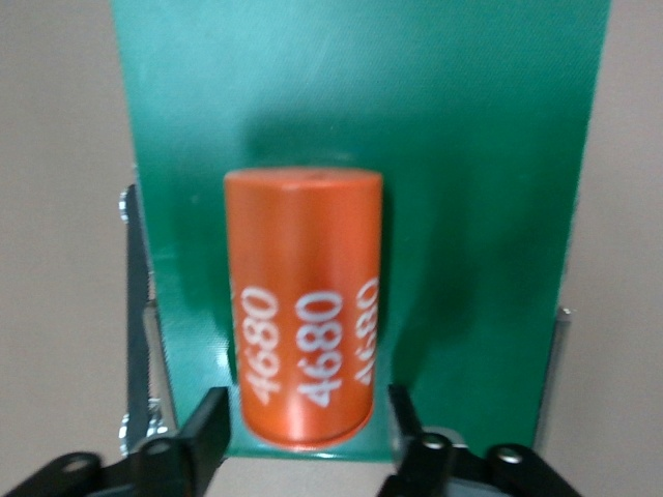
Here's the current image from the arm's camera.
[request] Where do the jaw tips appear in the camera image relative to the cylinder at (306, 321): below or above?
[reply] Below
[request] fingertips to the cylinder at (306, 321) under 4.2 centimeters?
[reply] Nope
